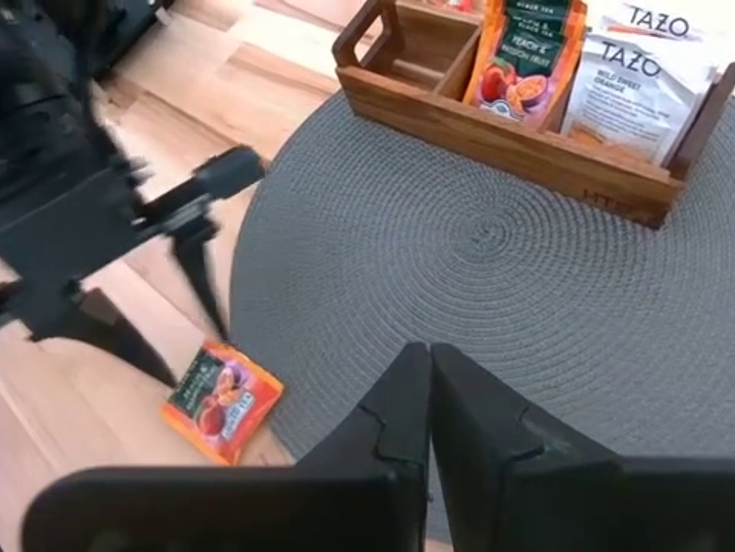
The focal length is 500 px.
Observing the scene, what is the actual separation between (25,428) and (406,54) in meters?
0.410

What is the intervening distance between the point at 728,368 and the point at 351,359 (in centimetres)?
21.3

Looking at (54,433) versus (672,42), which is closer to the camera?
(672,42)

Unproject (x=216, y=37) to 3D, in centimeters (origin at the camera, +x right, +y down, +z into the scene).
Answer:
(-15.1, -23.9, 50.2)

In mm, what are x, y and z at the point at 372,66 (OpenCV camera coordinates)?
(5, -161, 382)

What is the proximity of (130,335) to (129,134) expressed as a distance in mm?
274

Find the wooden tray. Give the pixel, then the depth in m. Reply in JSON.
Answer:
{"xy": [512, 131], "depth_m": 0.299}

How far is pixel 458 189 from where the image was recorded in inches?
13.72

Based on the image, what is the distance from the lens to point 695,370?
0.260 metres

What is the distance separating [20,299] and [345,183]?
0.719 ft

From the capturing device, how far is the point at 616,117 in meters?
0.280

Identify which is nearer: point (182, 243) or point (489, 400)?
point (489, 400)

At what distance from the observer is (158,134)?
46.9cm

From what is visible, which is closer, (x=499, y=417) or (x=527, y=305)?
(x=499, y=417)

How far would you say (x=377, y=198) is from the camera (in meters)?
0.366

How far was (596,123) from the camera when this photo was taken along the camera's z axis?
0.290 meters

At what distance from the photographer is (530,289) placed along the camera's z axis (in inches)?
12.01

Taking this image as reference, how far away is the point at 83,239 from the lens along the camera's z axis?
251 mm
